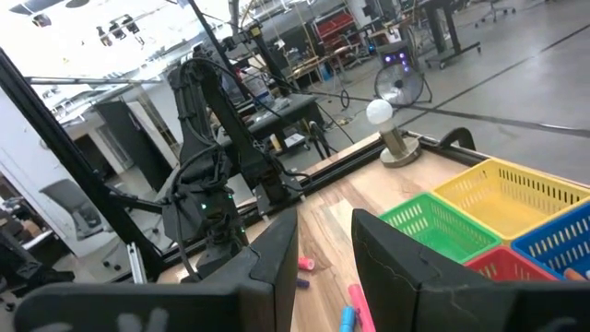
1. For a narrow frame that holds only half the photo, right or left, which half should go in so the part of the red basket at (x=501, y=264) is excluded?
left
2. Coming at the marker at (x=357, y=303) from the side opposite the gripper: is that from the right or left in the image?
right
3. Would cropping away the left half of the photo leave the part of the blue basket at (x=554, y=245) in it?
yes
